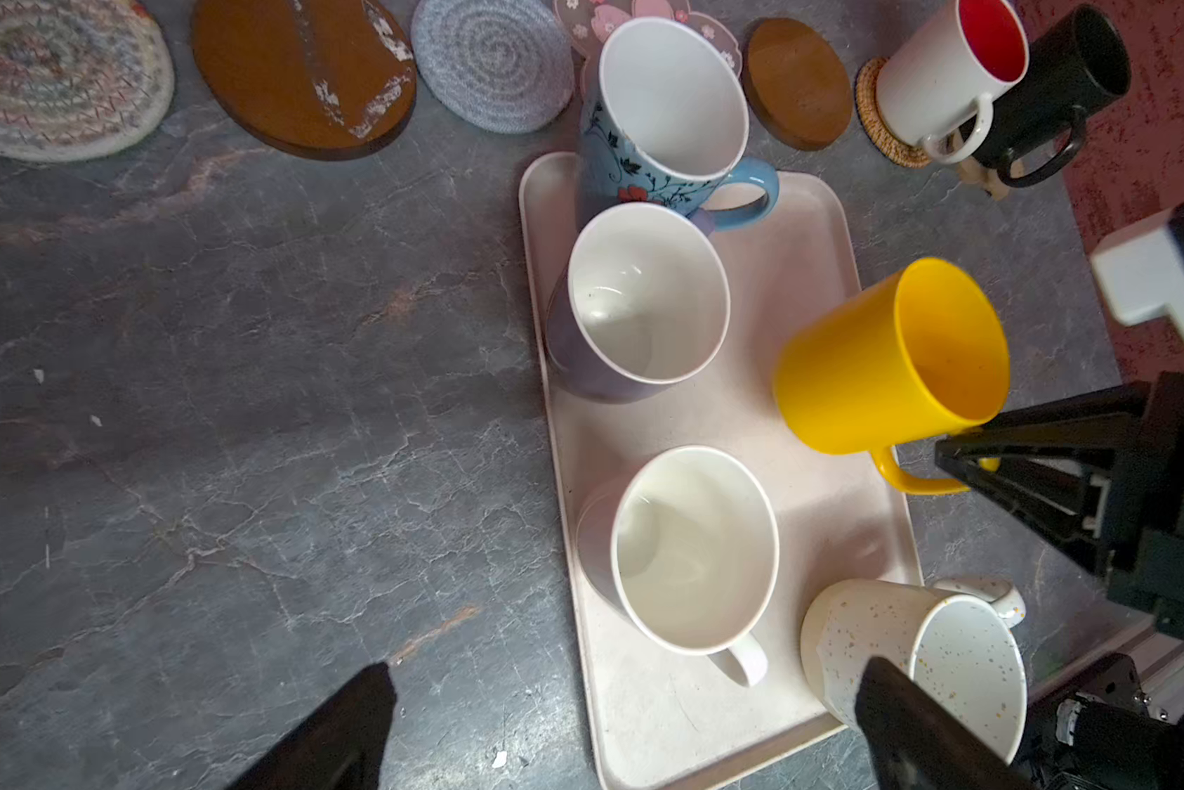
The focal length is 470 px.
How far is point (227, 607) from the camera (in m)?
0.228
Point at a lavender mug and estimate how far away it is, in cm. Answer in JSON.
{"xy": [637, 313], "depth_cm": 31.4}
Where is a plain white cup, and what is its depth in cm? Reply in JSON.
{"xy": [961, 61], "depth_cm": 36.9}
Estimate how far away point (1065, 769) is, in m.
0.372
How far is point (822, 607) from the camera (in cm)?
31.1
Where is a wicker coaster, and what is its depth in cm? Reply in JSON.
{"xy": [899, 152], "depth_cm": 44.4}
